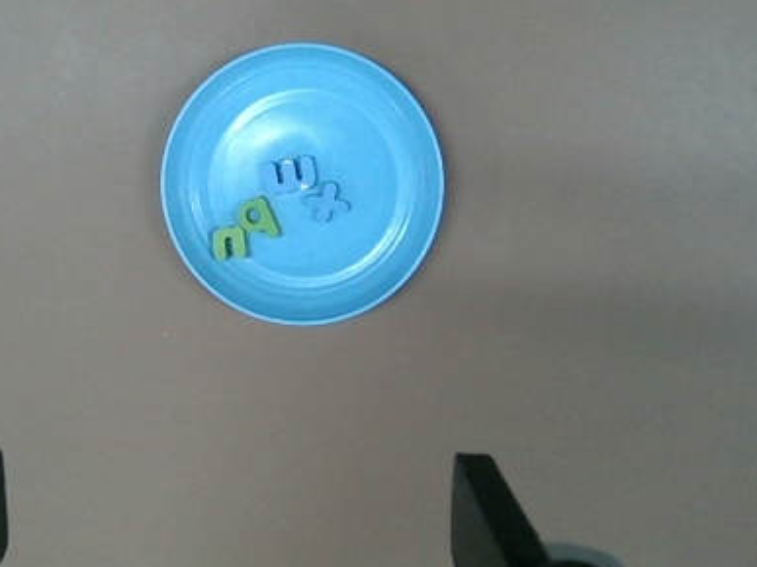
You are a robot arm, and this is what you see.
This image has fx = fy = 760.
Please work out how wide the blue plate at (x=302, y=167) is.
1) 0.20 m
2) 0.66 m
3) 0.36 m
1) 0.20 m
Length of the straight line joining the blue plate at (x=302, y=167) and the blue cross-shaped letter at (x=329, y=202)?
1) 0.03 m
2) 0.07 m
1) 0.03 m
